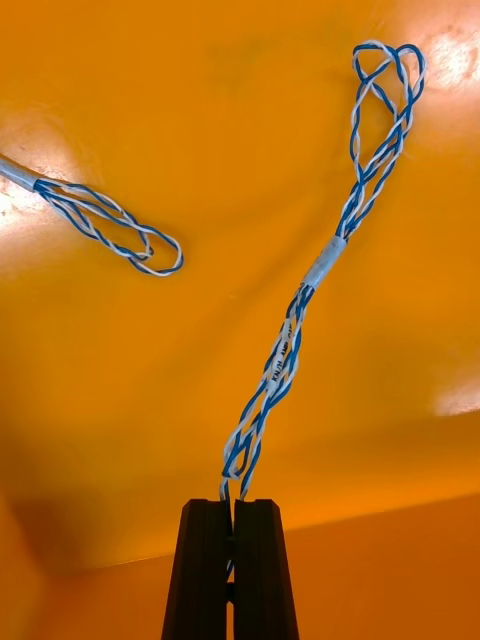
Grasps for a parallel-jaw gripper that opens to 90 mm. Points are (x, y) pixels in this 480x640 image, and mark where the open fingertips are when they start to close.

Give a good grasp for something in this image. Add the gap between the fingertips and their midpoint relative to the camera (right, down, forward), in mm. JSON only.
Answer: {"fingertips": [[240, 341], [327, 371]], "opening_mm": 38, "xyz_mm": [22, 15, 161]}

